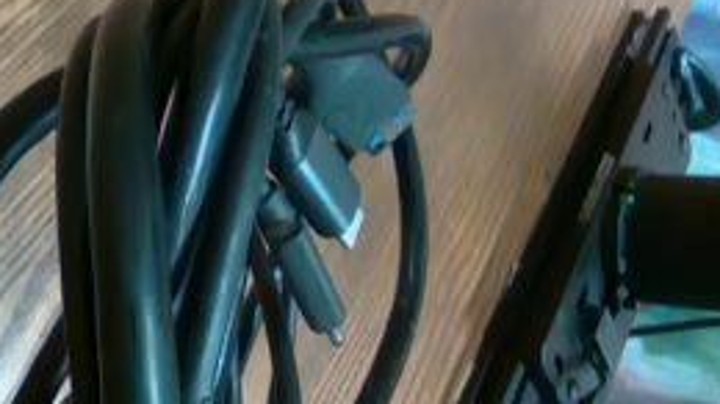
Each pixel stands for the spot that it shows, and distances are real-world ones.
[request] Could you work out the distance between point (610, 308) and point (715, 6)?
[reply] Approx. 70.6 cm
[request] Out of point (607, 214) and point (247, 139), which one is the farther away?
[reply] Point (607, 214)
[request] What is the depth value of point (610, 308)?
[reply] Approx. 44.9 cm
